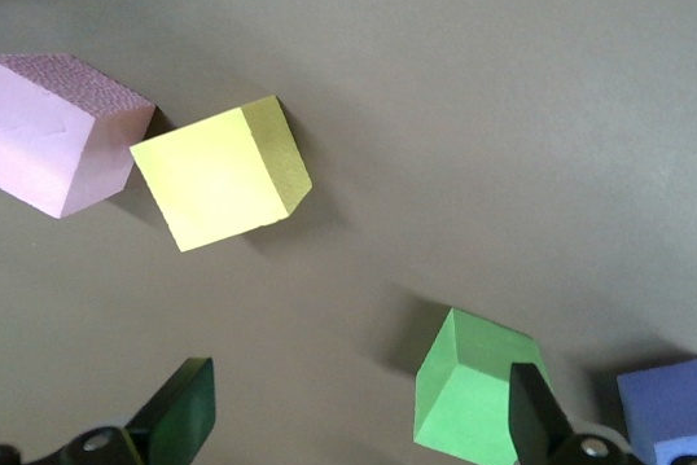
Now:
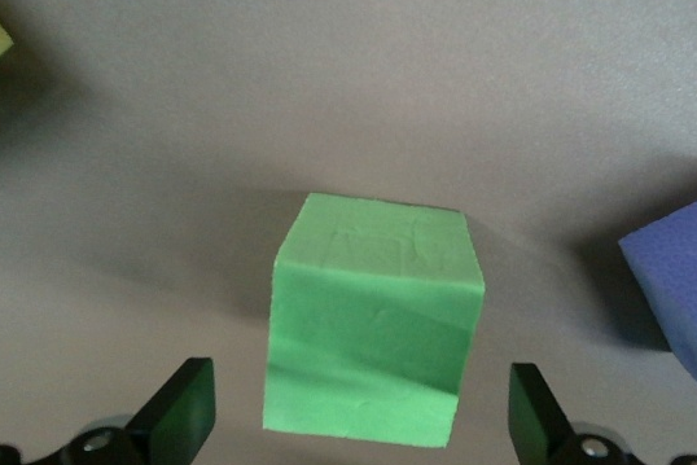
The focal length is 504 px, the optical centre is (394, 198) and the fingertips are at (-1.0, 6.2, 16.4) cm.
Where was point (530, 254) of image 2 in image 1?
[567, 373]
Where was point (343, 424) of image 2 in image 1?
[458, 449]
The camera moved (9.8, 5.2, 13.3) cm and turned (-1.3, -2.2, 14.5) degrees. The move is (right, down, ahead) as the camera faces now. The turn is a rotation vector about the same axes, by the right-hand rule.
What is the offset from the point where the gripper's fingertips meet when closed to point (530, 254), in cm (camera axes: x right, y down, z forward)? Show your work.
Match in image 1: (567, 373)
Lens distortion: small
Without the rotation = (567, 373) rotated by (1.3, 2.2, -14.5) degrees = (625, 311)
Disparity in x = 625 - 530 = 95 px
Pixels from centre = 625 - 394 = 231 px
Depth = (focal length · move right - pixels from centre · move ahead) / disparity = (504 · 9.8 - 231 · 13.3) / 95 = (4939.2 - 3072.3) / 95 = 1866.9 / 95 = 19.7 cm
Right of the camera = (x - centre x) · depth / focal length = (530 - 394) · 19.7 / 504 = 5.3 cm
Down from the camera = (y - centre y) · depth / focal length = (254 - 198) · 19.7 / 504 = 2.2 cm
Offset = (right, down, depth) - fingertips = (5.3, 2.2, 19.7) - (-1.0, 6.2, 16.4) = (6.3, -4.0, 3.3) cm
Between the fingers? no
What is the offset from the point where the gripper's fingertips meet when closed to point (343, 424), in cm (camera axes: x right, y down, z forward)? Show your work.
Match in image 1: (458, 449)
Lens distortion: small
Without the rotation = (458, 449) rotated by (1.3, 2.2, -14.5) degrees = (536, 411)
Disparity in x = 536 - 343 = 193 px
Pixels from centre = 536 - 394 = 142 px
Depth = (focal length · move right - pixels from centre · move ahead) / disparity = (504 · 9.8 - 142 · 13.3) / 193 = (4939.2 - 1888.6) / 193 = 3050.6 / 193 = 15.8 cm
Right of the camera = (x - centre x) · depth / focal length = (343 - 394) · 15.8 / 504 = -1.6 cm
Down from the camera = (y - centre y) · depth / focal length = (424 - 198) · 15.8 / 504 = 7.1 cm
Offset = (right, down, depth) - fingertips = (-1.6, 7.1, 15.8) - (-1.0, 6.2, 16.4) = (-0.6, 0.9, -0.6) cm
Between the fingers? yes
